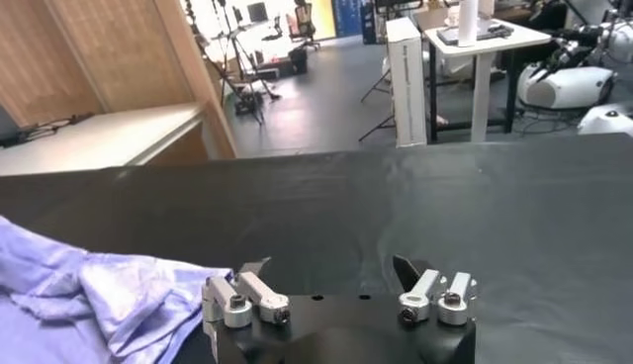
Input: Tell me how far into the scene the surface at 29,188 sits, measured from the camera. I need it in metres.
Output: around 0.88 metres
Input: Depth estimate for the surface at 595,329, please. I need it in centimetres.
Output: around 29 centimetres
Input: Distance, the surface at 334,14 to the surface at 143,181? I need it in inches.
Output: around 246 inches
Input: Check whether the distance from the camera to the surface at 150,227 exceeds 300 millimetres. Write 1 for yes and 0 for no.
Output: 1
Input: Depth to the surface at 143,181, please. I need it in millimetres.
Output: around 765 millimetres
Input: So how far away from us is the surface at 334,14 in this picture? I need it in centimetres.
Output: around 607 centimetres
